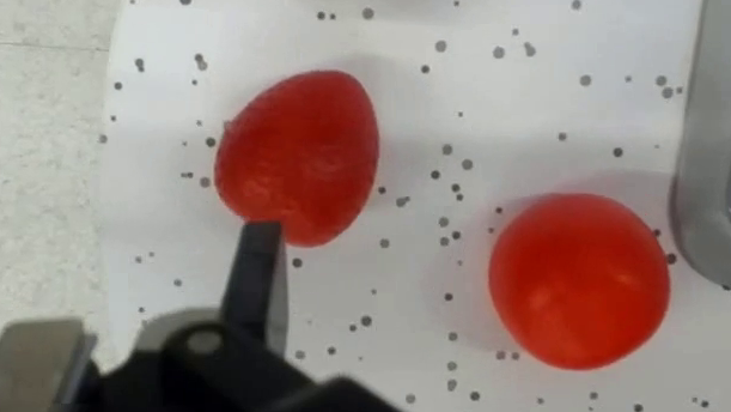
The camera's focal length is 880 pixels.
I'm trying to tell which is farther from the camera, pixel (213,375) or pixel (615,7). pixel (615,7)
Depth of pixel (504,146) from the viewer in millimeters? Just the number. 244
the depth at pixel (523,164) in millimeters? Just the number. 245
